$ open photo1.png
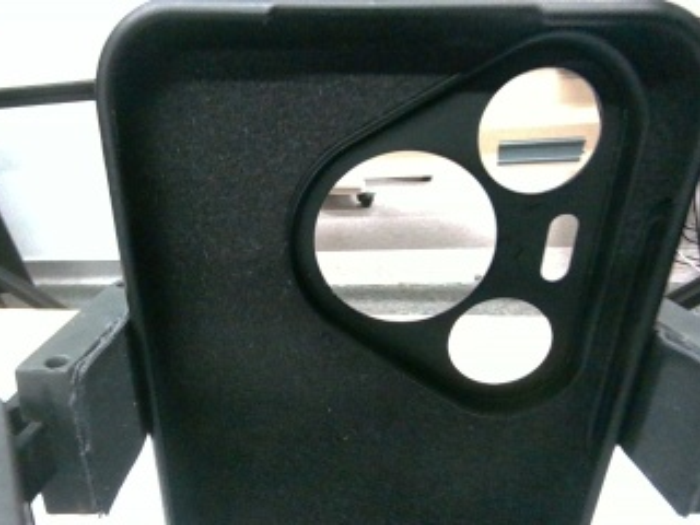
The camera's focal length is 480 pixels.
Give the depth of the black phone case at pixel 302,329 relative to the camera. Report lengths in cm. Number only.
7.6

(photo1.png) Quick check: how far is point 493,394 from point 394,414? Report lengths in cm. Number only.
1.7

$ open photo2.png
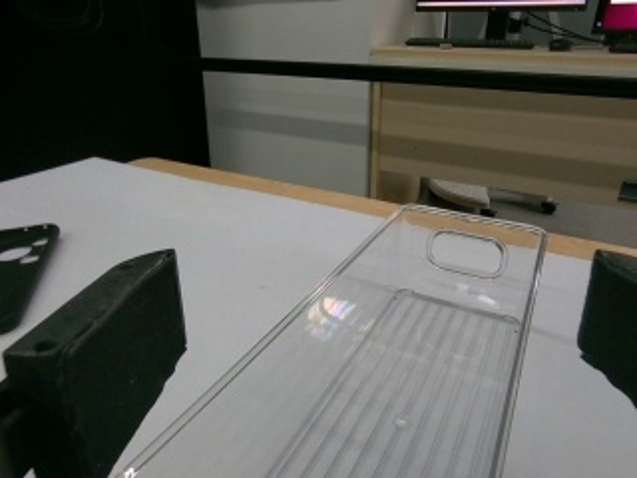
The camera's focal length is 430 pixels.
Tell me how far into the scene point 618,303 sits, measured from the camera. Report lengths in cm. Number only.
8.2

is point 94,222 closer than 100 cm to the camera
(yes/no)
yes

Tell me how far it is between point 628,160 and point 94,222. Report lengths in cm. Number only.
134.6

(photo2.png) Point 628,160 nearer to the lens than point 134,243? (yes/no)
no

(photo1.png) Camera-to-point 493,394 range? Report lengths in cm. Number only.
8.3

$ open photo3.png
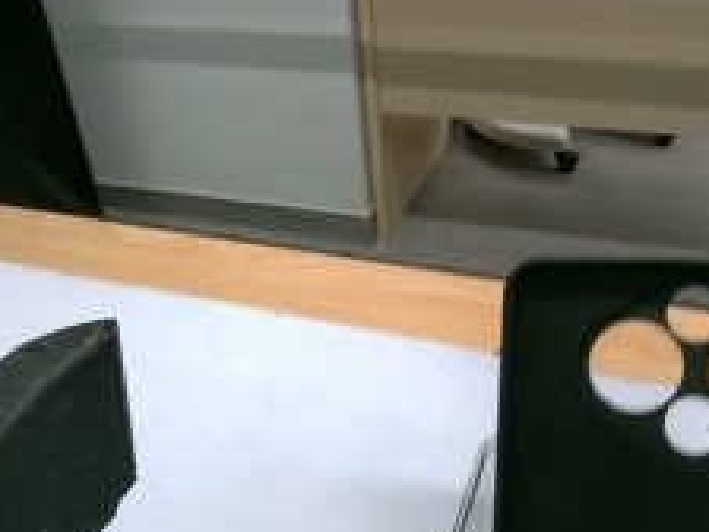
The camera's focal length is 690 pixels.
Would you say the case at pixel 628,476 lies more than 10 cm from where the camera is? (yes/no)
yes

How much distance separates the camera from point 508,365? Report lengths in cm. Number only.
21.7

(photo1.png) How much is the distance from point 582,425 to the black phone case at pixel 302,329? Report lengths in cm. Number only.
5.1

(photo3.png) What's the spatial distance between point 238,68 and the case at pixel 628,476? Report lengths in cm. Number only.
146.0

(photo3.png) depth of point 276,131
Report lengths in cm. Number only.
159.2

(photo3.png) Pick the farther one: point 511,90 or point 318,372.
point 511,90

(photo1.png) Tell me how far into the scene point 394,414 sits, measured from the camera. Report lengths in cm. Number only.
8.2

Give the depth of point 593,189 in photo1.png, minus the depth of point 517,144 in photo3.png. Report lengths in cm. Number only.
-186.1

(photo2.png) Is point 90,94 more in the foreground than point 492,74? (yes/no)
no

